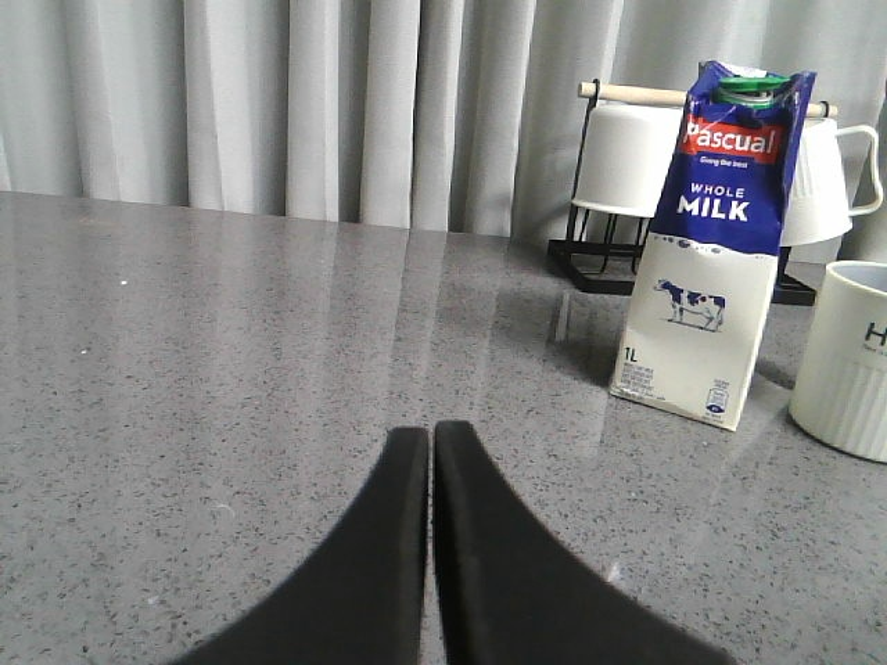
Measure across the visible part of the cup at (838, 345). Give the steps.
Real size ≈ 10.9 cm
Edge pixels: (838, 262), (838, 446)
Apparent size = 446 - 262 = 184 px
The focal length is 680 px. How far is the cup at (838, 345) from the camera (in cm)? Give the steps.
Depth = focal length * real size / apparent size = 680 * 10.9 / 184 = 40.3 cm
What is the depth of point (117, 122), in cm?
72.3
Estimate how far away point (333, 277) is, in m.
0.588
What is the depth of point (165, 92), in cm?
73.5
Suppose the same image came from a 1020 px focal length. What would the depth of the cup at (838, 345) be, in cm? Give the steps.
Depth = focal length * real size / apparent size = 1020 * 10.9 / 184 = 60.4 cm
